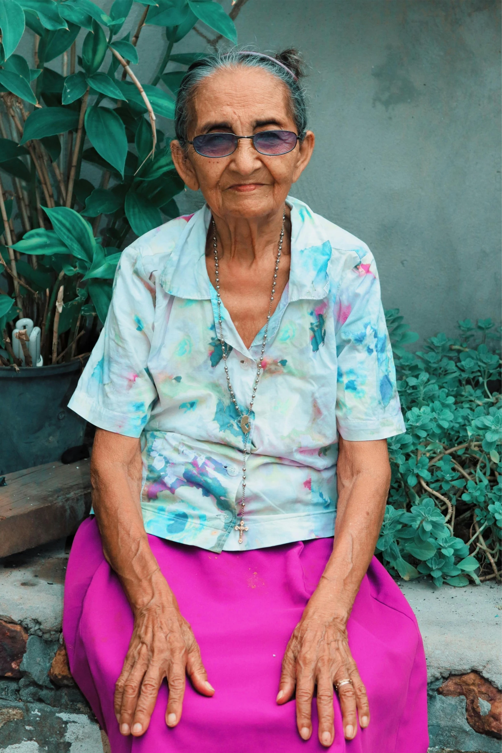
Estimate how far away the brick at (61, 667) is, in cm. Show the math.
Edge pixels: (59, 644), (71, 686)
Actual span ≈ 12.8 cm
Span in the image = sqrt((71 - 59)^2 + (686 - 644)^2) = 44 px
Focal length ≈ 700 px
Depth = focal length * actual span / span in the image = 700 * 12.8 / 44 = 203.6 cm
